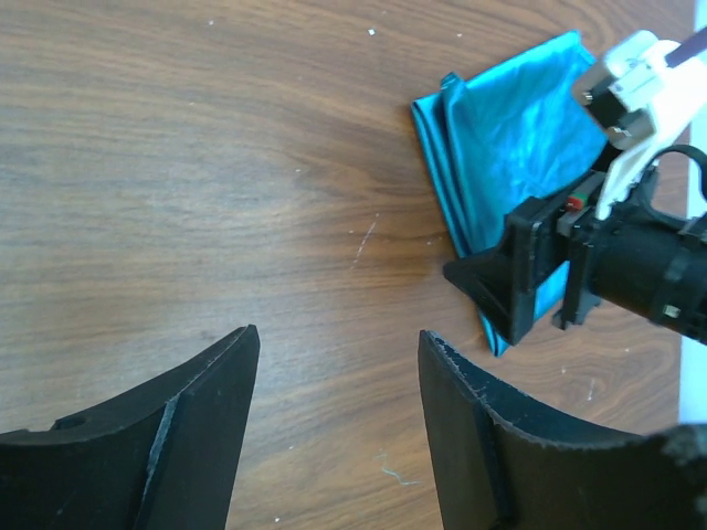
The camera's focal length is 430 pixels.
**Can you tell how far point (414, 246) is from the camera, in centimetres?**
About 32.7 cm

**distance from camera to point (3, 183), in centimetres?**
About 19.6 cm

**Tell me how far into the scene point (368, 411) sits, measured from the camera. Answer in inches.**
About 12.3 in

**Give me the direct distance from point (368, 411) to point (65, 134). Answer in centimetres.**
About 24.9 cm

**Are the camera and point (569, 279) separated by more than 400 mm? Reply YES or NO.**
NO

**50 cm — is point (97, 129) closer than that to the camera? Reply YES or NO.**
YES

